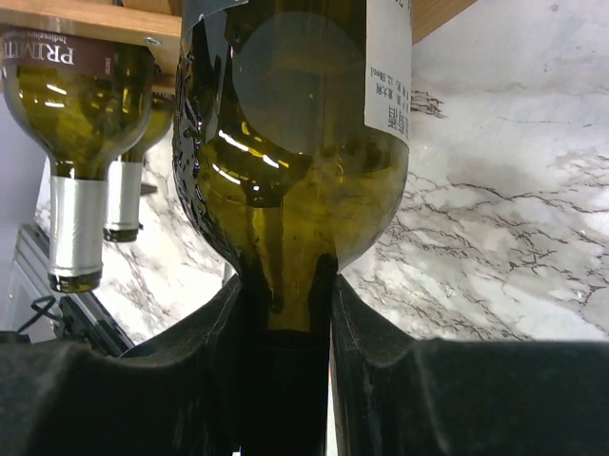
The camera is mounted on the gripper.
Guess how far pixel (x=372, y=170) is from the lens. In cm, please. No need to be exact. Seen from the camera, pixel (x=372, y=170) lies at a depth of 10 centimeters.
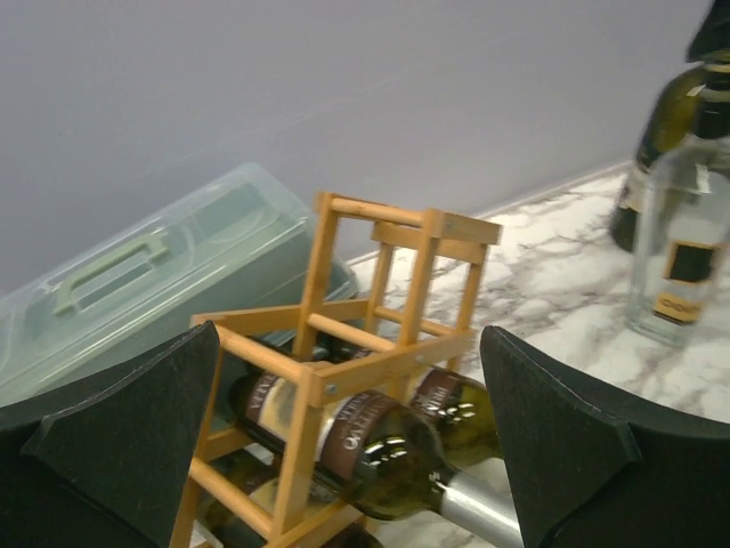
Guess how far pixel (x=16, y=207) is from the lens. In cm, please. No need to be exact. Seen from the camera, pixel (x=16, y=207) lies at a depth of 55 centimeters.
